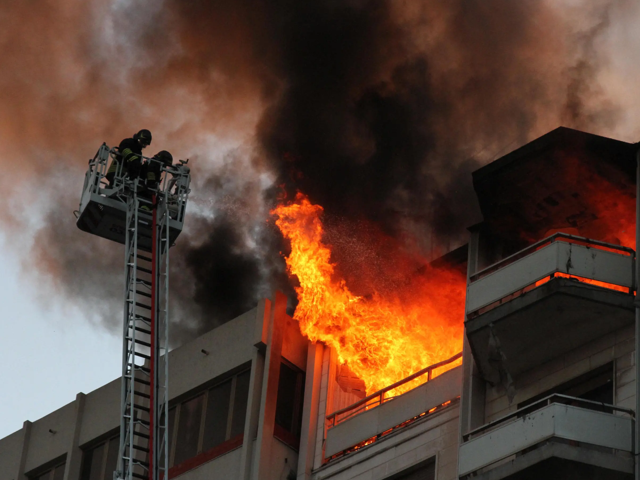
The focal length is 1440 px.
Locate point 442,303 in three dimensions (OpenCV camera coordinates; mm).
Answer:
(2547, 1323, 29860)

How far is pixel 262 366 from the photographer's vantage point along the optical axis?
2975 centimetres

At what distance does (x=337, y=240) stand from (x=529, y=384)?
841cm

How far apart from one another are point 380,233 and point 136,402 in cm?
691

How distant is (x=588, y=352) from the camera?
2470cm

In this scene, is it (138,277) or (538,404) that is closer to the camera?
(538,404)

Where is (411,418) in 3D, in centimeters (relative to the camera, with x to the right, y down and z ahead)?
(173, 338, 2736)

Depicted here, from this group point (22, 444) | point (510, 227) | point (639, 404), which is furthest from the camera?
point (22, 444)

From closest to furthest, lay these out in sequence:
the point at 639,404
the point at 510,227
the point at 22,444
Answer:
the point at 639,404
the point at 510,227
the point at 22,444

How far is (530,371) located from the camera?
83.8 ft

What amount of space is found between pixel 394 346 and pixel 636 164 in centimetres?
703

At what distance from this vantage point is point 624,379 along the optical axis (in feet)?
77.7

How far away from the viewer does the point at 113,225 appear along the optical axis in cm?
3074

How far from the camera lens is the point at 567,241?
81.9 ft

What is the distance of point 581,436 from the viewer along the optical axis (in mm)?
22547

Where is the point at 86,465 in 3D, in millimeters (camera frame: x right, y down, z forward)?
(-5409, 5222, 33477)

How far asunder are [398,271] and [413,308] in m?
1.10

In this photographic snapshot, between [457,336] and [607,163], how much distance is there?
5.58 metres

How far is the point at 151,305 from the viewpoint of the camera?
29.2 m

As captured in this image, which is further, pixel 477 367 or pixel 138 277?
pixel 138 277

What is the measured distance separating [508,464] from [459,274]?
22.3 ft

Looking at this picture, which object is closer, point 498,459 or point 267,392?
point 498,459

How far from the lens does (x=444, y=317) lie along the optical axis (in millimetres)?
30065
